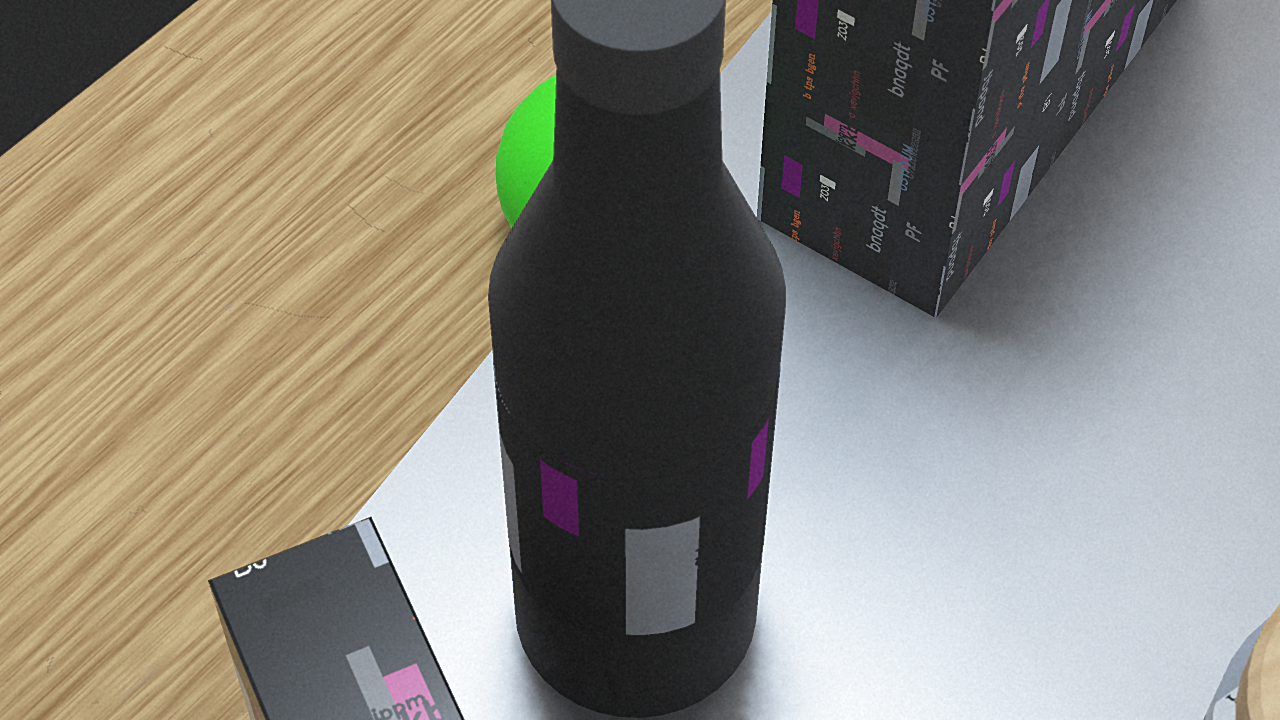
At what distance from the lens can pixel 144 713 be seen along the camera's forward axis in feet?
1.963

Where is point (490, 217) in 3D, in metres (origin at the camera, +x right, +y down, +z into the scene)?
(-0.041, -0.039, 0.679)

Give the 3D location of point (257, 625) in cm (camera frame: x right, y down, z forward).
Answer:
(-7.8, 5.4, 50.8)

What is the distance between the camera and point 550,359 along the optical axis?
0.479 meters

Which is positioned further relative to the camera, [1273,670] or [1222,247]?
[1222,247]

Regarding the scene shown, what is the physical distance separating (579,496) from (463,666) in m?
0.109

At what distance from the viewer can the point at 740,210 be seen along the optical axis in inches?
18.64

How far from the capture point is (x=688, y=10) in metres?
0.416

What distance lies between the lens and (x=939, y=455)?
638 mm

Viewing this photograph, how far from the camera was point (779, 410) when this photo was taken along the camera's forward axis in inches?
25.39

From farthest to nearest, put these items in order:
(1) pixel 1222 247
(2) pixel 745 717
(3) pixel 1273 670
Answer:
(1) pixel 1222 247
(2) pixel 745 717
(3) pixel 1273 670

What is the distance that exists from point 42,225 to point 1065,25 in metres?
0.280

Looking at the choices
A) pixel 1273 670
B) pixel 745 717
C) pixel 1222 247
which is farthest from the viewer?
pixel 1222 247

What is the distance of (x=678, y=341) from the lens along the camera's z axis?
472 millimetres

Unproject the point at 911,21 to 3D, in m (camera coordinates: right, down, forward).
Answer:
(0.063, -0.079, 0.576)

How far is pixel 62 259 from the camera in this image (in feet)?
2.201

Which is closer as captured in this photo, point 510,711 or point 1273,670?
point 1273,670

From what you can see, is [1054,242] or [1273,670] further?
[1054,242]

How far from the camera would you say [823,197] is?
2.133ft

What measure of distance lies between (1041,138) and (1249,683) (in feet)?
0.778

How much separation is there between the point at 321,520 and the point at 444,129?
12.8 centimetres
